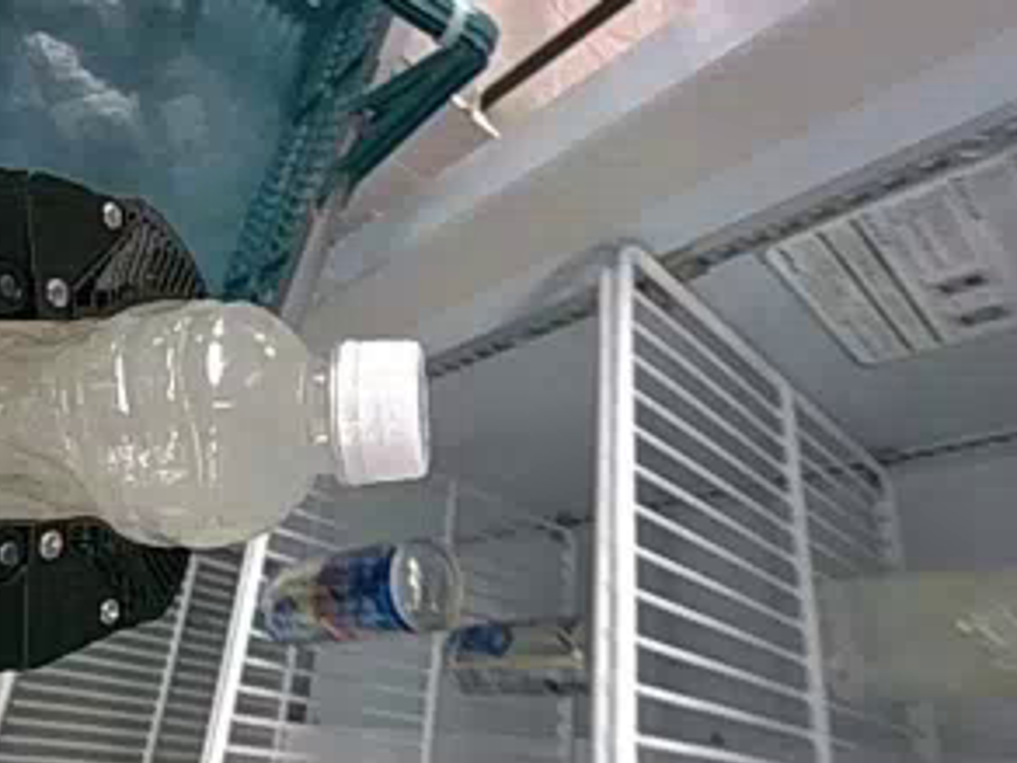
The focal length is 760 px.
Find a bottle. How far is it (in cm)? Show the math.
Position in the image: (161, 419)
Opposite edges: (121, 315), (121, 531)
Span in the image = 531 - 315 = 216 px
Actual span ~ 4.1 cm
Distance from the camera = focal length * actual span / span in the image = 760 * 4.1 / 216 = 14.4 cm
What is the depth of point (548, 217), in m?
0.344
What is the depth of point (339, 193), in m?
0.349
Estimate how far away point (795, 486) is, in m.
0.404
